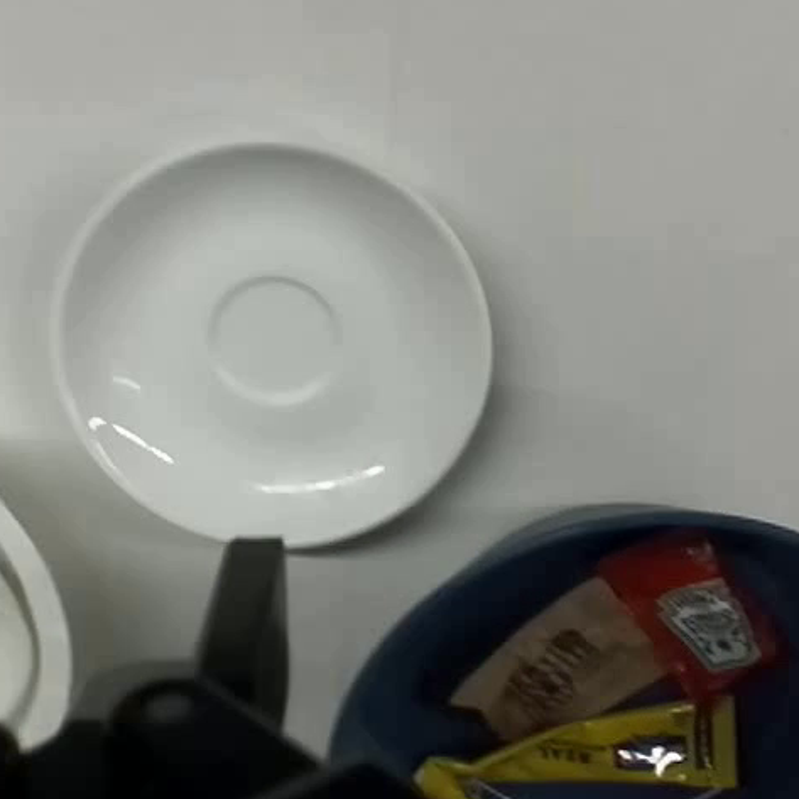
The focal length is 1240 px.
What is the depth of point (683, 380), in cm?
36.5
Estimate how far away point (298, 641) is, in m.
0.399
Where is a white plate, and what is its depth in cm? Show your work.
Position in the image: (267, 304)
Endpoints: (55, 320), (490, 366)
Span in the image = sqrt((490 - 55)**2 + (366 - 320)**2) = 437 px
Physical span ~ 12.3 cm
Depth = focal length * physical span / span in the image = 1240 * 12.3 / 437 = 34.9 cm
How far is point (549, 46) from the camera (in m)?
0.334
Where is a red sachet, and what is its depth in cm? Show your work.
Position in the image: (701, 617)
Endpoints: (651, 638), (730, 580)
Span in the image = sqrt((730 - 651)**2 + (638 - 580)**2) = 98 px
Physical span ~ 3.0 cm
Depth = focal length * physical span / span in the image = 1240 * 3.0 / 98 = 38.0 cm
